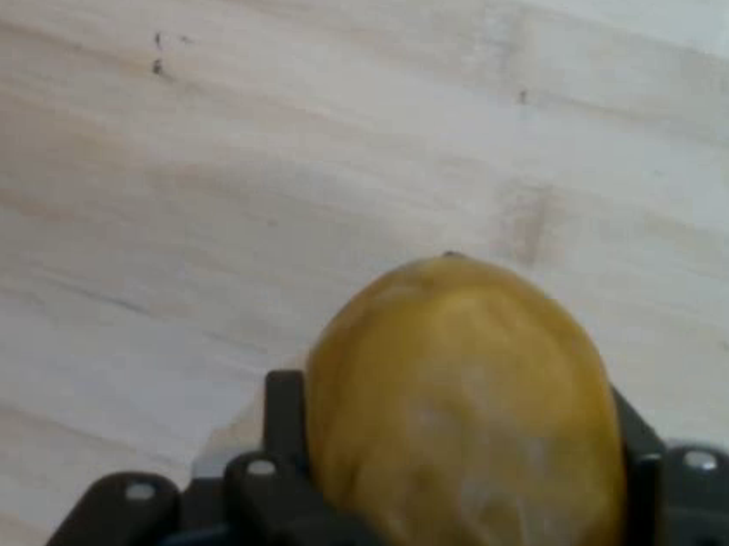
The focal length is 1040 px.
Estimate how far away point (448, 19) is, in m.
0.275
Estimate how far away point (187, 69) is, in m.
0.269
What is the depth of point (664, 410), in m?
0.243
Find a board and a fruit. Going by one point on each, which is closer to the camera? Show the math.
Board: pixel (258, 158), depth ≈ 26.2 cm
Fruit: pixel (467, 422), depth ≈ 14.1 cm
Compare the depths: 14.1 < 26.2
Closer: fruit
